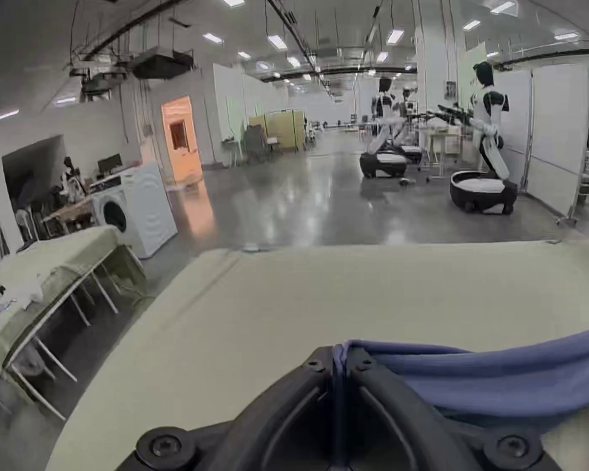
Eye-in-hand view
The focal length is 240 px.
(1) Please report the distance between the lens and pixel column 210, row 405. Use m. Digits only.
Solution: 0.39
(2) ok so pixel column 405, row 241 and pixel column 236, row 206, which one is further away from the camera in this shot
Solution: pixel column 236, row 206
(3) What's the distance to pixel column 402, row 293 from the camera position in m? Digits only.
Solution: 0.58
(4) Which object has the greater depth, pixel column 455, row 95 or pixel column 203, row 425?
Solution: pixel column 455, row 95
